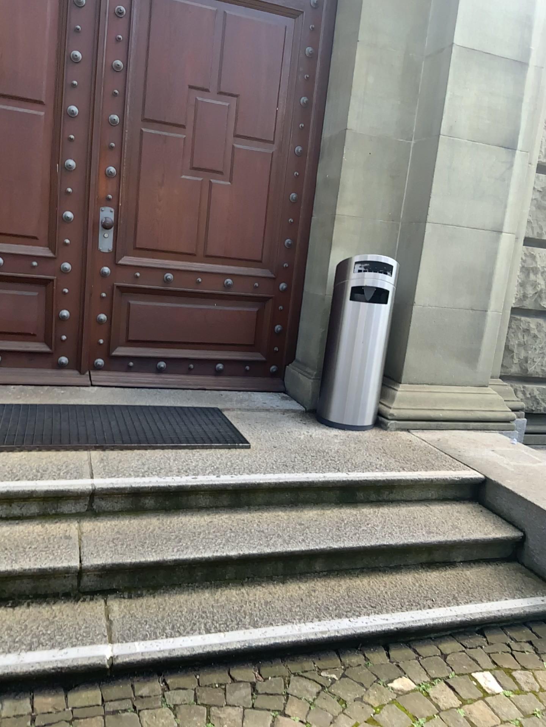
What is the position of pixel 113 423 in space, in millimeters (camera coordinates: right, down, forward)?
(-824, 353, 3164)

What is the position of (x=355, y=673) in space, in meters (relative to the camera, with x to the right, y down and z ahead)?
(0.29, 1.11, 2.12)

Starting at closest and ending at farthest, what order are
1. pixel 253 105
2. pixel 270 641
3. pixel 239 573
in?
pixel 270 641 → pixel 239 573 → pixel 253 105

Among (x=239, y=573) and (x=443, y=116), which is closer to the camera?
(x=239, y=573)

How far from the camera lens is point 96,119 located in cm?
365

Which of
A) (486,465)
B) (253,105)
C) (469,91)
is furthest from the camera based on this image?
(253,105)

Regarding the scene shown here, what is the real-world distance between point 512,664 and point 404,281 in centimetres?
228

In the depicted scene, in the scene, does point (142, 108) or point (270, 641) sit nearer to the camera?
point (270, 641)

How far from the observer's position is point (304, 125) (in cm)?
411

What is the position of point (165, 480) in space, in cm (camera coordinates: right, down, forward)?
(-47, 54, 264)

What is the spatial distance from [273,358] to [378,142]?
1.62 metres

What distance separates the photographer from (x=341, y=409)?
365cm

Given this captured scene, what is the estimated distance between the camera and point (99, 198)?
376 cm

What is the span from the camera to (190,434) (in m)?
3.15

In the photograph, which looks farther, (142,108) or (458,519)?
(142,108)

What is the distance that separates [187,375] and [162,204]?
44.8 inches

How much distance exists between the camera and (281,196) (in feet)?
13.6

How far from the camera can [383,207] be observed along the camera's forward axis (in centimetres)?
393

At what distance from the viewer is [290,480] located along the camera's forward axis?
2793 mm

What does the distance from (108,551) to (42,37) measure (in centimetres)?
294

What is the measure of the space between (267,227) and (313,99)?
90 cm

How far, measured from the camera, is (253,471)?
279cm

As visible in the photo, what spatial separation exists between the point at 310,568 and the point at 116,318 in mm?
2167
